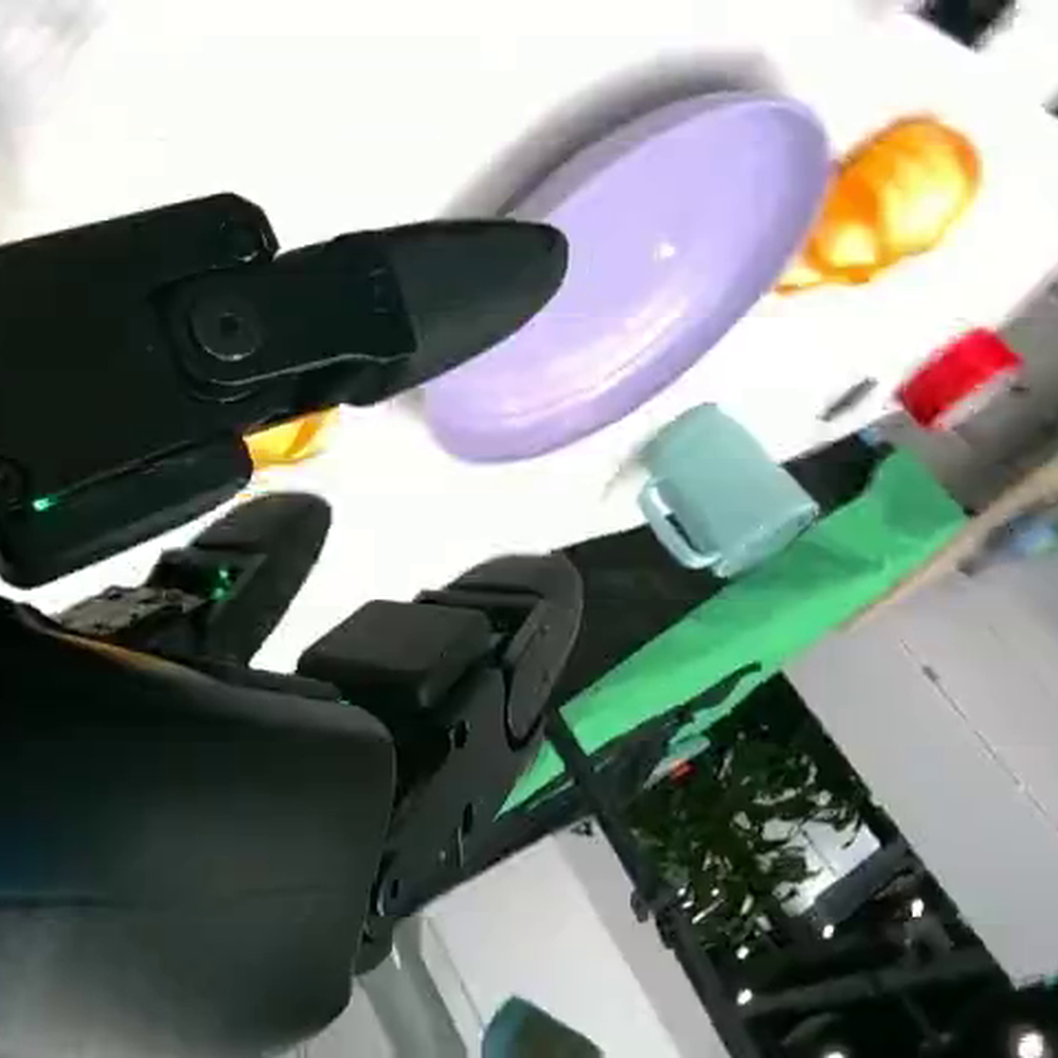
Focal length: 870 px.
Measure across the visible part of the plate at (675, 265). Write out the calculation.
True size ≈ 18.3 cm
Opposite edges: (431, 428), (811, 114)
Size in the image = √((811 - 431)² + (428 - 114)²) = 493 px
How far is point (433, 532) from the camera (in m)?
0.508
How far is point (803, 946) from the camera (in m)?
4.145
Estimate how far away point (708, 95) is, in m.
0.280
